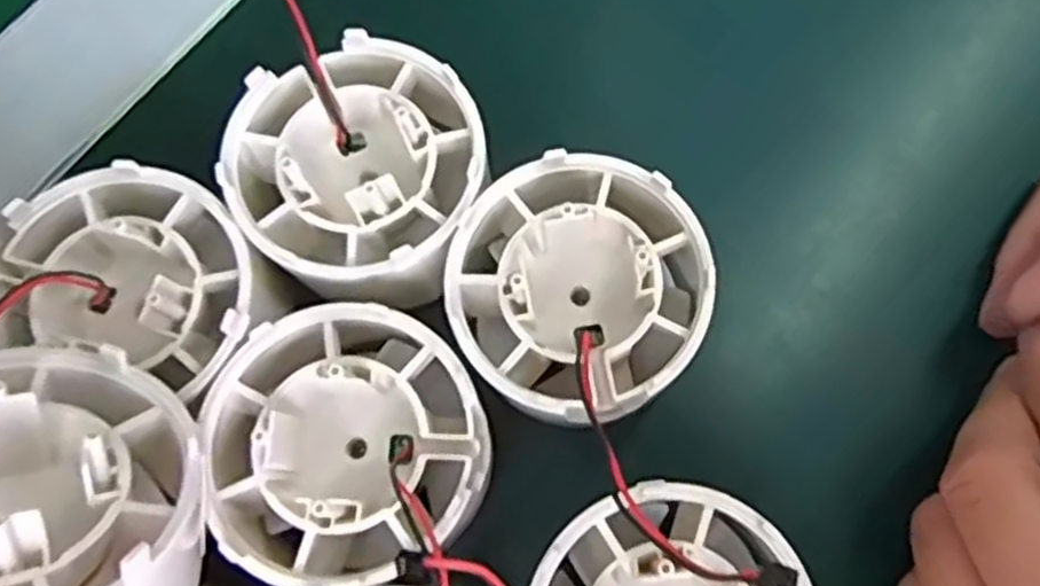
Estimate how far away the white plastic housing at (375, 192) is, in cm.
18.9
